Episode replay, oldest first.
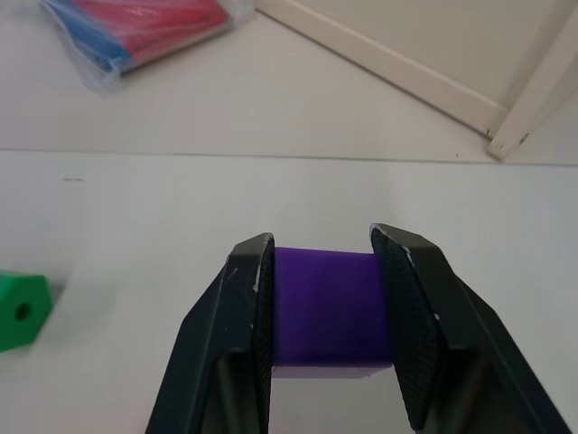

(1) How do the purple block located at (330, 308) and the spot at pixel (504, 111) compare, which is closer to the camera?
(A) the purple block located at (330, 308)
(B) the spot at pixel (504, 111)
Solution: (A)
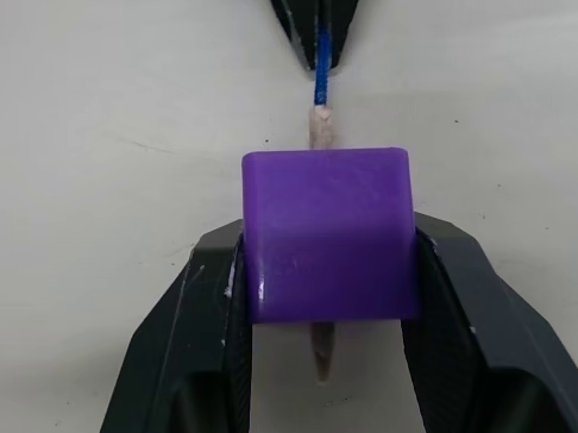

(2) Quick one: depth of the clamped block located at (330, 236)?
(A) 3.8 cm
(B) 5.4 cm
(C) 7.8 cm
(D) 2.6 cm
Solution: (C)
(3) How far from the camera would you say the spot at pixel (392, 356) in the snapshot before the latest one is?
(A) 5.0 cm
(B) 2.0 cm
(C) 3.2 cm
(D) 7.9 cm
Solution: (D)
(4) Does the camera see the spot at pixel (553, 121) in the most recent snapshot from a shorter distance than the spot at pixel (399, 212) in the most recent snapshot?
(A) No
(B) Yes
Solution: (A)
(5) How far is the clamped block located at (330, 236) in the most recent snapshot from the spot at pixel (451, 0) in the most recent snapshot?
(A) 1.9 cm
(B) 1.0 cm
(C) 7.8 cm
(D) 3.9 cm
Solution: (C)
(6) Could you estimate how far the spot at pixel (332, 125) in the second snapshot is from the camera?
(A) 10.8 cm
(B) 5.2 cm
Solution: (A)
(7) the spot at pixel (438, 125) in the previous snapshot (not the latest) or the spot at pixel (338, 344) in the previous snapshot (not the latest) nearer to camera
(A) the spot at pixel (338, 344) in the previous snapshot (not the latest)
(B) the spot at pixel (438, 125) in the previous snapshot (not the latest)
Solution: (A)
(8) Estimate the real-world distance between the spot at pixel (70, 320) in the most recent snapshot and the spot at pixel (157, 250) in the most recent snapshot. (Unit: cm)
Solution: 2.3 cm
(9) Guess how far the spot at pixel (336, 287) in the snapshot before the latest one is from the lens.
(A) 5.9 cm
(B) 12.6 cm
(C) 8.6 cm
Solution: (C)
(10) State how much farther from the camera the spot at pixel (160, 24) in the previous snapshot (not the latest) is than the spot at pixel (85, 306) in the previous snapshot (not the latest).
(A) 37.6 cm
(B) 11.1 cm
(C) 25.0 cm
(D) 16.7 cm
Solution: (B)
